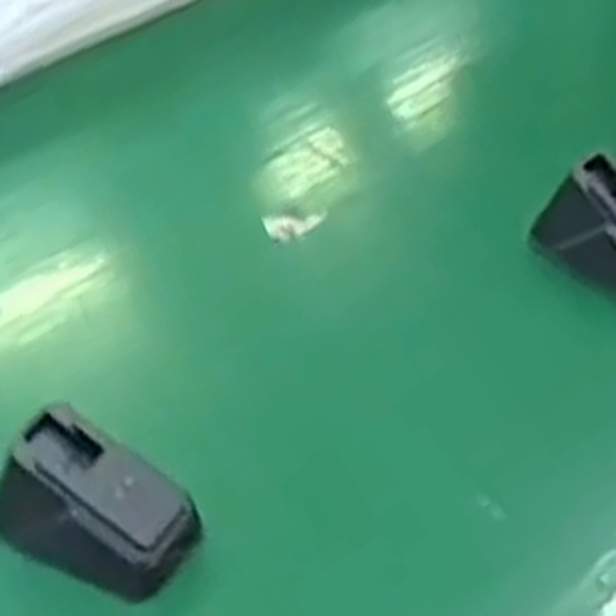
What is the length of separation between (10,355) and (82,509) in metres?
0.76

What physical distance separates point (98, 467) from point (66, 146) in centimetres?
70.7

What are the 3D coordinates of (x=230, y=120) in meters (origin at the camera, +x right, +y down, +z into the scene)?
(-0.070, -0.169, 1.250)

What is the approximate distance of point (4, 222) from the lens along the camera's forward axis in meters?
1.15

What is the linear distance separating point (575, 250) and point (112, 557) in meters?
0.25

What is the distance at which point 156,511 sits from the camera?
1.514ft

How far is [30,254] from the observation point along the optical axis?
119.2 cm

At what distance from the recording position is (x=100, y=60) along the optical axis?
3.601 feet

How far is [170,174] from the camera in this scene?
1.22m

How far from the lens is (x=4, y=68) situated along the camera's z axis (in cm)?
65.6

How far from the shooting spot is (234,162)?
1.26 metres

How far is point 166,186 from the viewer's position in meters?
1.22

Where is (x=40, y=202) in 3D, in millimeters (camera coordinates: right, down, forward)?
(-224, -88, 1159)

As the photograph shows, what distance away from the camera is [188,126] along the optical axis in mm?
1199

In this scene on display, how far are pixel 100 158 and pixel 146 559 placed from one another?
749 millimetres

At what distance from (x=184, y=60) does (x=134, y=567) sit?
0.77m

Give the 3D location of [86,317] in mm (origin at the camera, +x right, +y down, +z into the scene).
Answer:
(-200, 10, 1243)
